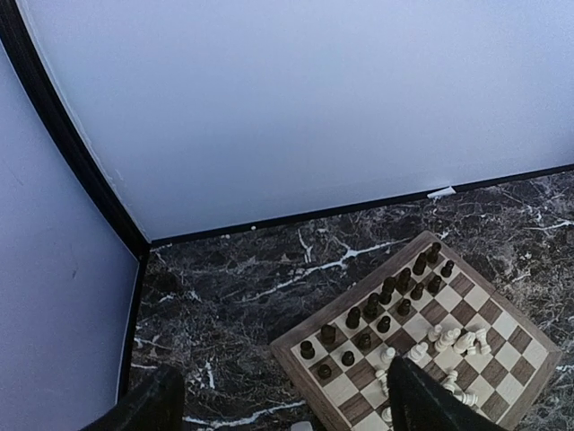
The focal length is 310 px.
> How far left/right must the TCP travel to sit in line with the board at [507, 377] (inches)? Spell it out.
Right by eleven inches.
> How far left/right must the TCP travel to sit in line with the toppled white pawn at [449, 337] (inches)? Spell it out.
Right by eight inches.
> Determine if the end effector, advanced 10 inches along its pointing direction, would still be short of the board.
No.
